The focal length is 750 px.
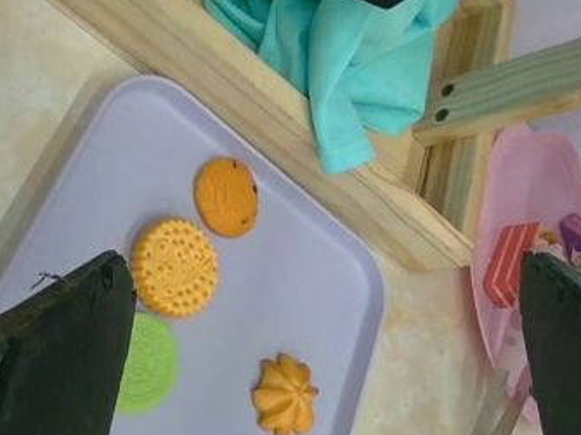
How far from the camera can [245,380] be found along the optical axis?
1.319ft

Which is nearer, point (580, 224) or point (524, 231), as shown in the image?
point (524, 231)

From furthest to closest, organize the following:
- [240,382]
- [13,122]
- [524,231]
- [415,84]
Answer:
[524,231] → [415,84] → [240,382] → [13,122]

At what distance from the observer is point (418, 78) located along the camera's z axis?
0.513m

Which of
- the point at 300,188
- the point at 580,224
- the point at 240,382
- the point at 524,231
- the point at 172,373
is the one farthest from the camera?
the point at 580,224

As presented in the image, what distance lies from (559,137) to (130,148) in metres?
0.442

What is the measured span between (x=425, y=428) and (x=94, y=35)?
0.326 m

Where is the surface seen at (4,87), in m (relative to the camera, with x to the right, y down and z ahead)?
(-0.127, -0.058, 0.335)

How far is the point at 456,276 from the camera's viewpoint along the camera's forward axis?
21.94 inches

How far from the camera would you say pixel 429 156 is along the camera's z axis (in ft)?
1.758

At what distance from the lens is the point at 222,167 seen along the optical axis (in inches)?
16.01

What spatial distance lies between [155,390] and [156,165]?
4.32 inches

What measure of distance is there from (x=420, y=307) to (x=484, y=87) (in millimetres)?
158

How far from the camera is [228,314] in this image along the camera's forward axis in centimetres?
40.1

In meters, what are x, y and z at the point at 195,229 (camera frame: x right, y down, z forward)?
(-0.048, 0.006, 0.383)

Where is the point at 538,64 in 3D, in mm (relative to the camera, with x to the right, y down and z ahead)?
(163, -100, 478)

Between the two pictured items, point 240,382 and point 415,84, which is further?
point 415,84

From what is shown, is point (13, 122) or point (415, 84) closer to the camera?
point (13, 122)

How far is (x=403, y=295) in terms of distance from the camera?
51.0 centimetres

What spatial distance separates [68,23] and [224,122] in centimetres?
9.4

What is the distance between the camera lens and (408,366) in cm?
50.3

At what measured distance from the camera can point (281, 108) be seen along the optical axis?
381mm

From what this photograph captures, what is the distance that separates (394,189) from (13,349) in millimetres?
352
